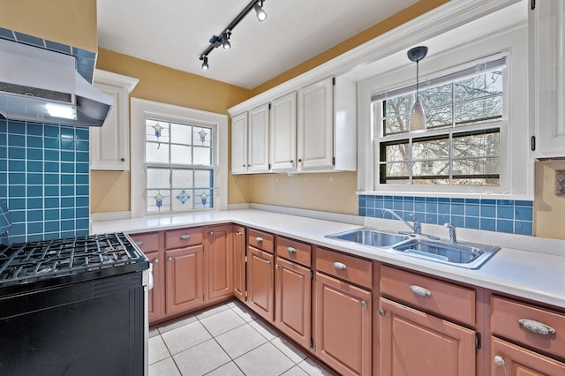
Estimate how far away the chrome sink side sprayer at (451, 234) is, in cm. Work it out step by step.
Opposite edges: (447, 223), (455, 243)
Actual span ≈ 13.9 cm
Span in pixels = sqrt((455 - 447)^2 + (243 - 223)^2) = 22 px
Focal length ≈ 260 px
Distance = focal length * actual span / span in pixels = 260 * 13.9 / 22 = 164.3 cm
